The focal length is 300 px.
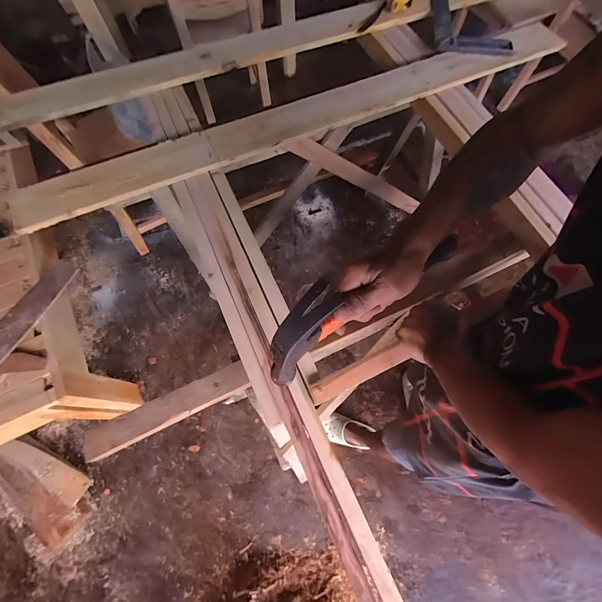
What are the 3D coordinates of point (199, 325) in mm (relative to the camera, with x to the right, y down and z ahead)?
(-476, 118, 1454)

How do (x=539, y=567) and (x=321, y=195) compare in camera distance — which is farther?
(x=321, y=195)

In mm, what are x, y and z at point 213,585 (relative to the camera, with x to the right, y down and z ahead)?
(-307, 1016, 1055)

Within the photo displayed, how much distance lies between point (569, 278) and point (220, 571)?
1386mm

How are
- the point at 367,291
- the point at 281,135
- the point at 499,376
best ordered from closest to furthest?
the point at 367,291 → the point at 499,376 → the point at 281,135

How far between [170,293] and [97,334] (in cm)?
37.4

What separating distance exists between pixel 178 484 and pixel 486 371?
126.7cm

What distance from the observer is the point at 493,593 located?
102.0 cm

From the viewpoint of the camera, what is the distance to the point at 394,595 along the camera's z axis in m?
0.38

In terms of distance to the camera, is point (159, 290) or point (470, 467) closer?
point (470, 467)

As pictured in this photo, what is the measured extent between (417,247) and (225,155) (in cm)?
47.9

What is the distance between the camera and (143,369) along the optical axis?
139.3 centimetres

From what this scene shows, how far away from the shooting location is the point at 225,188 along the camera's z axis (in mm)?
654

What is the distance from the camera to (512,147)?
0.34 meters

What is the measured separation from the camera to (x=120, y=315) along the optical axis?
1.48m

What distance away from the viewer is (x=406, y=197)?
1083mm

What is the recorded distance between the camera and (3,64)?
112.0 cm

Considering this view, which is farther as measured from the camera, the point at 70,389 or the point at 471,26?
the point at 471,26

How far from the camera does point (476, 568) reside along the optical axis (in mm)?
1048

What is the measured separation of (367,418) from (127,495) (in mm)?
999

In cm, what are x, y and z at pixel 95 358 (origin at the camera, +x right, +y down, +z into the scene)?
(-93.8, 26.7, 142.6)

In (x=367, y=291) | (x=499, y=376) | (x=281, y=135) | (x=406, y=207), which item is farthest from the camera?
(x=406, y=207)

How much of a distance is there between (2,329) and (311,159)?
109.4 cm
